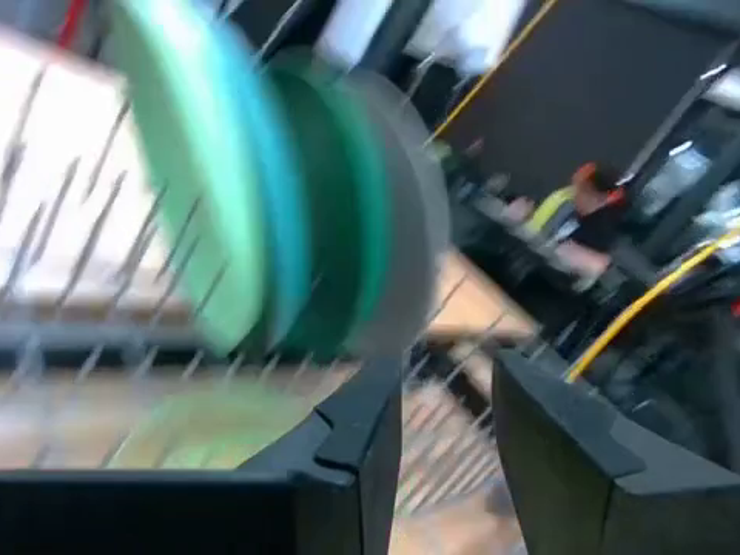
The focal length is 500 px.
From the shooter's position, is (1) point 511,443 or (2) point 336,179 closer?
(1) point 511,443

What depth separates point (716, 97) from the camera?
2.803 m

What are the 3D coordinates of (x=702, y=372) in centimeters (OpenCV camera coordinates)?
(37.3, 10.6, 54.0)

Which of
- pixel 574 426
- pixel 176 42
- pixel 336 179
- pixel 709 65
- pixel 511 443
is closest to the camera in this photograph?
pixel 574 426

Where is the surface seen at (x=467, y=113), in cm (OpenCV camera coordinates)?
(69.5, -115.9, 351.1)

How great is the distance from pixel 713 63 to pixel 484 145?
139.0 centimetres

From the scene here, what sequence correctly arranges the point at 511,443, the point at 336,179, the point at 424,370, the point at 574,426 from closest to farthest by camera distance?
1. the point at 574,426
2. the point at 511,443
3. the point at 336,179
4. the point at 424,370

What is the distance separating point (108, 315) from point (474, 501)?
1.242 feet

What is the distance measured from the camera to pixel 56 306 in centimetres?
40.0

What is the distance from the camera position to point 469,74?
11.358ft

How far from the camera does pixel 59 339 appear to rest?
1.243 ft

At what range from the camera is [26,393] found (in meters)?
0.338

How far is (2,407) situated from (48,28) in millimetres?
2090

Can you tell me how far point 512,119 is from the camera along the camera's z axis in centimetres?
336.0

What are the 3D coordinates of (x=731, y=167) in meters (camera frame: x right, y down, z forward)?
(0.645, -0.197, 0.858)

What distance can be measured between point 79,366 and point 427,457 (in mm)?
329

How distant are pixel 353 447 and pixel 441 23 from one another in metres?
3.996

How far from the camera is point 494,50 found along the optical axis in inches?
134.18

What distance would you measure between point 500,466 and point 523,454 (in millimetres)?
530

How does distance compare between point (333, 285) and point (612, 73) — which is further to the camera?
point (612, 73)

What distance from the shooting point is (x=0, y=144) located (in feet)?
1.840

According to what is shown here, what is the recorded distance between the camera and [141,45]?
0.287 metres

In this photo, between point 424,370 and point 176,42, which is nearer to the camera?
point 176,42
